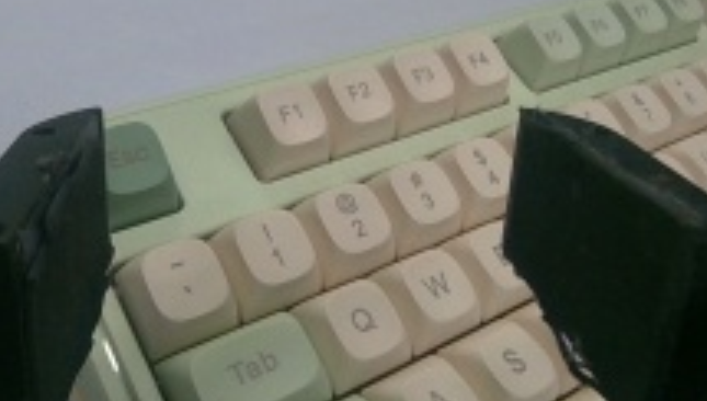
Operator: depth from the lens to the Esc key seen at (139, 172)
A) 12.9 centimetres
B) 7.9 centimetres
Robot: A
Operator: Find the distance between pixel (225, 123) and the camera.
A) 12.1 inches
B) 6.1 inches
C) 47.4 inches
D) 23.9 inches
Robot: B
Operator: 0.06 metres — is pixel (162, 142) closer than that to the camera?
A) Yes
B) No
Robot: B
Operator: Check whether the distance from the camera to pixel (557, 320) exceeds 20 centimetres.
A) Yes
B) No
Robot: B
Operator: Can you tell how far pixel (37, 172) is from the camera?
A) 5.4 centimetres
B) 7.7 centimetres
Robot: B
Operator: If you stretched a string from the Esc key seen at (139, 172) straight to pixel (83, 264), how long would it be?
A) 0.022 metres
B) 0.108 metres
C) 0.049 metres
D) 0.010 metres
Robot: C
